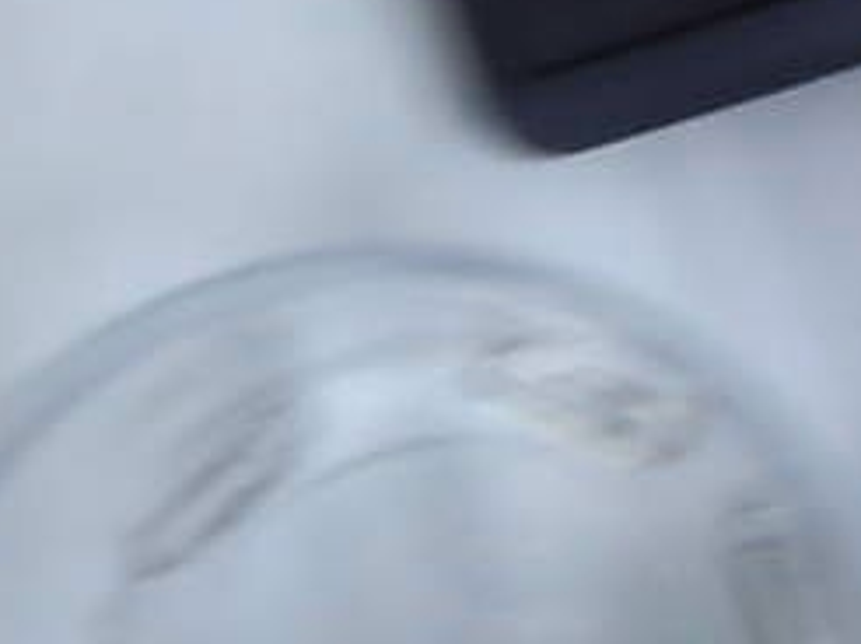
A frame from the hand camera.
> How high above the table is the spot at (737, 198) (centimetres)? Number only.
0.0
